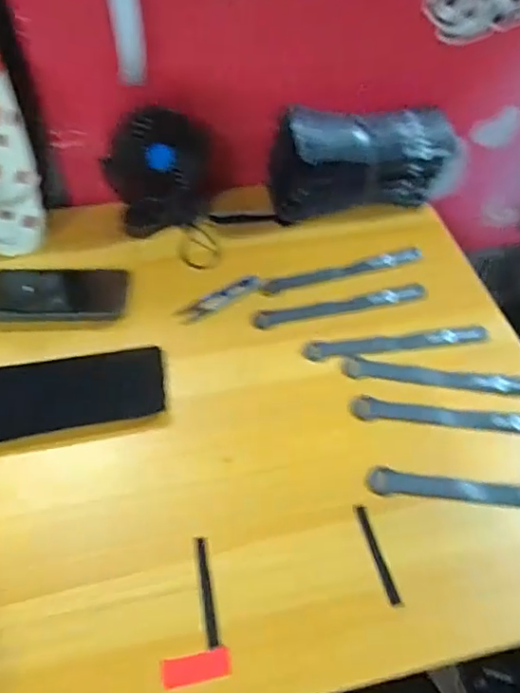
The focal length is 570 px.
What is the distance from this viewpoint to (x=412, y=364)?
599 millimetres

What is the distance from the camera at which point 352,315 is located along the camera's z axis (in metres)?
0.638

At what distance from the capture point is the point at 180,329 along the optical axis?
61.6cm

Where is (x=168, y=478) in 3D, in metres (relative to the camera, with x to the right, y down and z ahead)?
(-0.085, 0.123, 0.530)

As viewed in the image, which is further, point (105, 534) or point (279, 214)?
point (279, 214)

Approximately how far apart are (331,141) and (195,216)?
0.640 ft

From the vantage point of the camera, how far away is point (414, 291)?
0.654 m

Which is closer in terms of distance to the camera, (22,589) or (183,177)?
(22,589)

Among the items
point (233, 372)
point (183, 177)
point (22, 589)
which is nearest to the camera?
point (22, 589)

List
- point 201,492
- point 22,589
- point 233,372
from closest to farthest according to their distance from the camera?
point 22,589 < point 201,492 < point 233,372

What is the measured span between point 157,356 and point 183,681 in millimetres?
296

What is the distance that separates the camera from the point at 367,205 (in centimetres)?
74.9

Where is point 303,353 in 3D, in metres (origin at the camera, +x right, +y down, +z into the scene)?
(0.046, 0.007, 0.603)

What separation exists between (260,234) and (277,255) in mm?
47

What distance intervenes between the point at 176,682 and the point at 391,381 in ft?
1.071

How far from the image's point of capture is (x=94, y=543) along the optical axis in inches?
19.60

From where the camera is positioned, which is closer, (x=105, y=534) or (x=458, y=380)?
(x=105, y=534)

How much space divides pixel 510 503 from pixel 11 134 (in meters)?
0.601

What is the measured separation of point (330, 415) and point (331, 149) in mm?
308

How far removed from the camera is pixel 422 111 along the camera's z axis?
27.95 inches

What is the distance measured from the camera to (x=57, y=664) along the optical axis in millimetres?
435

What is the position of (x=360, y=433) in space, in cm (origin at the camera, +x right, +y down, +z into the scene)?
(9.6, 8.3, 54.4)

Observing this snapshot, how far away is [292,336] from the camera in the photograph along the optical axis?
0.618 metres
